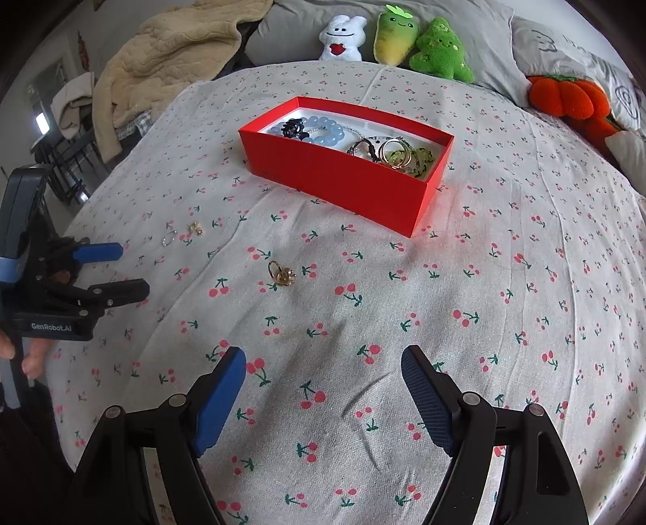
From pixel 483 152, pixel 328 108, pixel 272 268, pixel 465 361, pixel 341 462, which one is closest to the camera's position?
pixel 341 462

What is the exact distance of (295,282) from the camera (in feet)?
0.551

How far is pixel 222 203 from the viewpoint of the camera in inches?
8.35

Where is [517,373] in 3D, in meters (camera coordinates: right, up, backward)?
(0.124, -0.058, -0.117)

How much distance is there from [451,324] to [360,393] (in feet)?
0.231

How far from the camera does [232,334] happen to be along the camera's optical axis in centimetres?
14.8

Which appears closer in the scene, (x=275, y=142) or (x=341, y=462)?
(x=341, y=462)

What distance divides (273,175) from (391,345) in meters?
0.184

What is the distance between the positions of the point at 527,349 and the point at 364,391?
0.380 feet

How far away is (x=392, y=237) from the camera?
0.184 m

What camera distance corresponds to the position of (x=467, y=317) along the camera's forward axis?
0.140 meters

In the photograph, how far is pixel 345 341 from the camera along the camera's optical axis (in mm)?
143

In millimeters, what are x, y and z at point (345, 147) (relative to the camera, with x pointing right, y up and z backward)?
(18, 120, -195)

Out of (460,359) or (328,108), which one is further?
(328,108)

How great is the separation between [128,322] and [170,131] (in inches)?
19.97

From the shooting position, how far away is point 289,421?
11.5cm

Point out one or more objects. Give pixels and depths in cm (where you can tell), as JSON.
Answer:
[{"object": "orange plush pumpkin", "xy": [569, 97]}, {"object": "red box", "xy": [343, 182], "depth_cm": 18.0}, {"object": "blue bead bracelet", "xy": [323, 131]}, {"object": "chair", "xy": [62, 164]}, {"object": "gold ring", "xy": [282, 274]}, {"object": "beige blanket", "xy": [170, 53]}]

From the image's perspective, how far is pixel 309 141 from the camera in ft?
0.648
